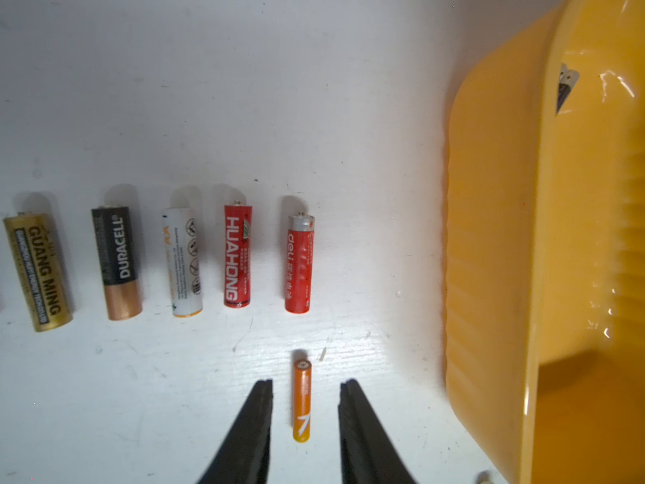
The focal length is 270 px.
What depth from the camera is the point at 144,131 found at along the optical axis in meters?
0.120

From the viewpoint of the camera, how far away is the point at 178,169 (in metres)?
0.126

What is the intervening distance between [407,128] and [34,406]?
232mm

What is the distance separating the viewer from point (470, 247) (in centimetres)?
13.9

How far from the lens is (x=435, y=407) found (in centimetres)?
18.8

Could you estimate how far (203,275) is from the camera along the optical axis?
13.6cm

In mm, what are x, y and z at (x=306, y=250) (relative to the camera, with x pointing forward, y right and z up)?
(135, -8, -4)

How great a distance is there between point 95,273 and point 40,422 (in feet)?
0.249

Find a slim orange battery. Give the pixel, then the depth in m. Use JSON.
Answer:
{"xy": [302, 402], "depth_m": 0.153}

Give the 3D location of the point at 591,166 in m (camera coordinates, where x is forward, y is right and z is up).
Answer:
(0.188, 0.178, 0.047)

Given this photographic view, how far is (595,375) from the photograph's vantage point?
0.207 meters

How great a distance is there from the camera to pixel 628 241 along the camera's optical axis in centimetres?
19.7

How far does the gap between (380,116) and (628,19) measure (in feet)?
0.471

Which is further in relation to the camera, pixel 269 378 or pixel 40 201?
pixel 269 378

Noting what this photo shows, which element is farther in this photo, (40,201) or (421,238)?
(421,238)

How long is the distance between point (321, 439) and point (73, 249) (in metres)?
0.167

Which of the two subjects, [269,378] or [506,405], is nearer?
[506,405]

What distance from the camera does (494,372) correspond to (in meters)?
0.129
